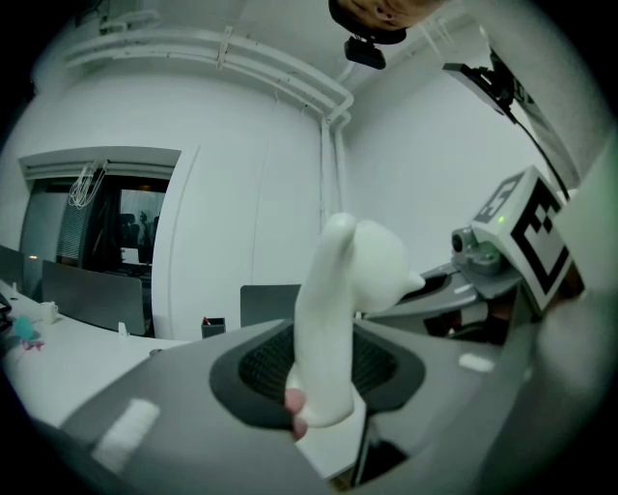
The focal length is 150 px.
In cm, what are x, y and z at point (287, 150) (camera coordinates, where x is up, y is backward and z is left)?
(77.5, -103.1, 18.2)

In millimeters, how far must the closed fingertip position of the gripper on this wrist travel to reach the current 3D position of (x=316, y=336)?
23

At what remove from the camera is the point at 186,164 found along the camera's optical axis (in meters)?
0.62

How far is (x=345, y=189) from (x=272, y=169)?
64.1 cm

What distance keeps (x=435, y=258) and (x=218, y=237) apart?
123.6 cm

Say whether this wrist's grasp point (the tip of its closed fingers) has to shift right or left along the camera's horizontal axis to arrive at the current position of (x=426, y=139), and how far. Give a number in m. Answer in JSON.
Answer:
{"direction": "right", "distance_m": 0.820}

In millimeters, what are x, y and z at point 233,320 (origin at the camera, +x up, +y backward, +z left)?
(-414, -715, 434)

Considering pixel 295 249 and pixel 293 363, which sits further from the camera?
pixel 295 249

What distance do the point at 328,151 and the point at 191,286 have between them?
145.6 centimetres

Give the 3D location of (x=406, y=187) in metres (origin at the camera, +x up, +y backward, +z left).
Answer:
(0.419, -0.865, -0.667)

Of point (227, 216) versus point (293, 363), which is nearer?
point (293, 363)

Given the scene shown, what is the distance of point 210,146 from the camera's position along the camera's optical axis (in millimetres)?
708

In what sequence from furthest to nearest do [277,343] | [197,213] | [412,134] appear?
[412,134] > [197,213] > [277,343]

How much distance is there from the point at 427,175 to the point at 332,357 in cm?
114.2

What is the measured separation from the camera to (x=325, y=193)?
3.585 feet

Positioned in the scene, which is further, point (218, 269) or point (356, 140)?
point (356, 140)

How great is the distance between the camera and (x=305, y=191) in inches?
42.84

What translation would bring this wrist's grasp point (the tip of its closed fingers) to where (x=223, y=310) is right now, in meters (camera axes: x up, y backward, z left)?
(-0.297, -0.585, 0.484)

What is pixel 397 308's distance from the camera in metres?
0.10

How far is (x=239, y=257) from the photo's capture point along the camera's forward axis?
0.78 metres

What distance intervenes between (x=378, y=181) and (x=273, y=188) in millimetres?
804

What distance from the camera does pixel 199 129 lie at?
0.66 metres

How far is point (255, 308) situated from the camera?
22.54 inches

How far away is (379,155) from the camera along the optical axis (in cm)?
103.9

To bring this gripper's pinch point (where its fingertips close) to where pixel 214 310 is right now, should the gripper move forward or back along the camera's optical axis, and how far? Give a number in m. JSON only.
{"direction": "forward", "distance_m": 0.559}

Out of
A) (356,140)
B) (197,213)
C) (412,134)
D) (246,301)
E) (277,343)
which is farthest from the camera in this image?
(356,140)

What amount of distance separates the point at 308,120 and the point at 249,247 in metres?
1.39
